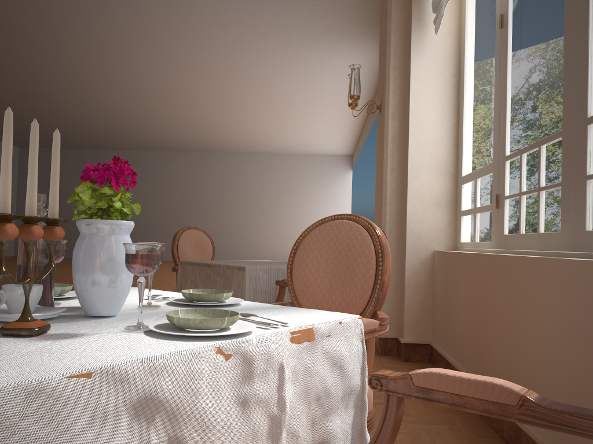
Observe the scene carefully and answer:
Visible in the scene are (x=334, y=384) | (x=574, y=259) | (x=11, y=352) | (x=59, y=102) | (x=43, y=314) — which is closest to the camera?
(x=11, y=352)

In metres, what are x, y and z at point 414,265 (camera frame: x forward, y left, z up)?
(3.66, -0.84, -0.26)

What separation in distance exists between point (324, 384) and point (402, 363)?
2802mm

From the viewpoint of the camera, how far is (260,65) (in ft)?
30.3

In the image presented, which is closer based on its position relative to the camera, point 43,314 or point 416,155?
point 43,314

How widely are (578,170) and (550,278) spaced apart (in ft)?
1.46

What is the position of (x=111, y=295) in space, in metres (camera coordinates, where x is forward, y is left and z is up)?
(0.92, 0.33, -0.12)

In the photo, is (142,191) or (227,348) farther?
(142,191)

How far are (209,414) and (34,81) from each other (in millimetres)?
11783

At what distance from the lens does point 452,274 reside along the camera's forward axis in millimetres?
3129

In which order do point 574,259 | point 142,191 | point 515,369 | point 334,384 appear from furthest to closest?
point 142,191 → point 515,369 → point 574,259 → point 334,384

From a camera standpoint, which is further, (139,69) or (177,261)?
(139,69)

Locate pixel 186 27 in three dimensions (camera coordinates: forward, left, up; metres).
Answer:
(7.70, 1.65, 3.01)

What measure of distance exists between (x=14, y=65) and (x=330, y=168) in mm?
10873

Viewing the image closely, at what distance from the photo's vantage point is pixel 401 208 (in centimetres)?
386

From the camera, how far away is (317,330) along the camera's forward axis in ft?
3.07

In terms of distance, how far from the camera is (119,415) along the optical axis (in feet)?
1.98

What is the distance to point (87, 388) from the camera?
1.87 feet

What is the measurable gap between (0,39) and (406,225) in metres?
7.94

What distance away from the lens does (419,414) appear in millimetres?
2524

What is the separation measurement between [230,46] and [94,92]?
4494 millimetres

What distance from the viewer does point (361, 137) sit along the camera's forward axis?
47.8 feet

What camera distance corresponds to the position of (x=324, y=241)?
68.7 inches
